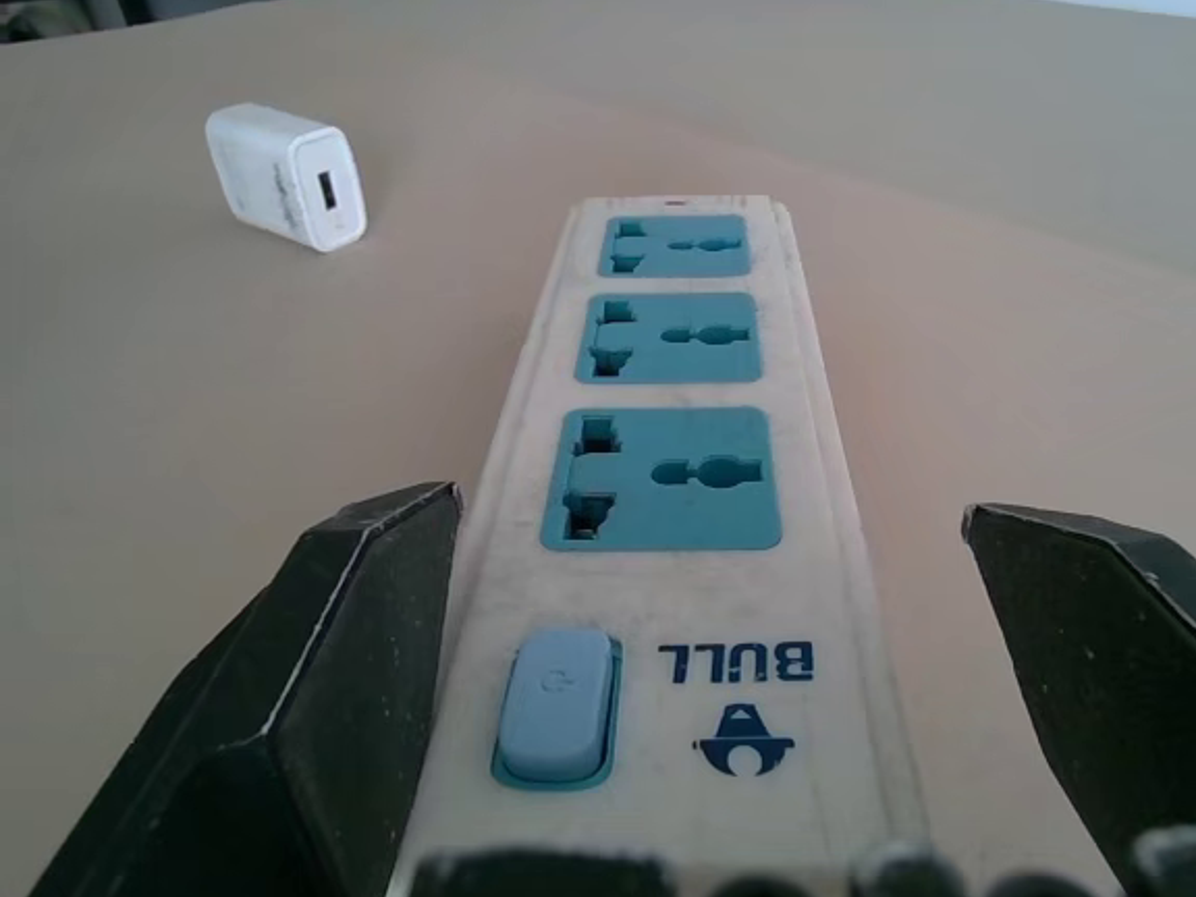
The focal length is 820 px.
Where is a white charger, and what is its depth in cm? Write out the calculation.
Pixel: (291, 177)
Edge pixels: (209, 153), (364, 200)
Apparent size = sqrt((364 - 209)**2 + (200 - 153)**2) = 162 px
Real size ~ 5.5 cm
Distance from the camera = focal length * real size / apparent size = 820 * 5.5 / 162 = 27.8 cm
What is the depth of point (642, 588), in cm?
10.4
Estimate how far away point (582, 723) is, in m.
0.085
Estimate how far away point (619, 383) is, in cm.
14.0
